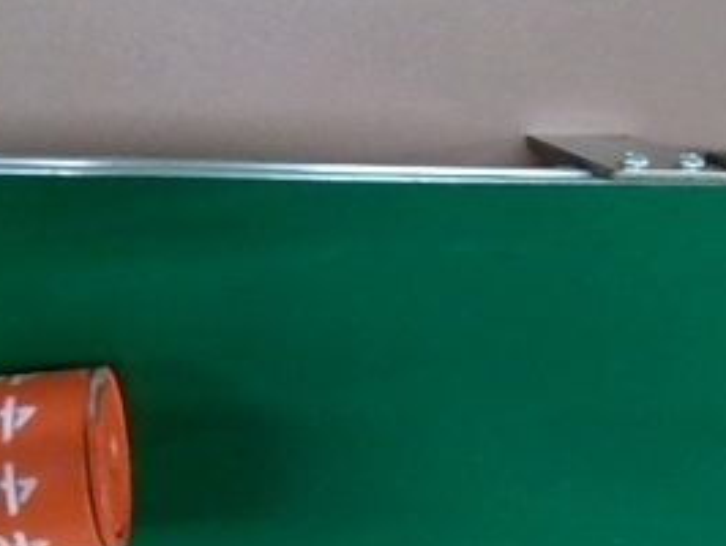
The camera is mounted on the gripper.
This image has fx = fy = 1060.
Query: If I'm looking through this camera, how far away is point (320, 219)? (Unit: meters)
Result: It's about 0.267 m away.
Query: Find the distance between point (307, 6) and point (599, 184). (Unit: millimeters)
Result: roughly 107 mm
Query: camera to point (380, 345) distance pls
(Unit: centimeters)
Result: Approximately 27.8 cm.
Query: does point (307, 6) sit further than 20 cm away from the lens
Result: Yes.
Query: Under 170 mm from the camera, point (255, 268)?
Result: No.
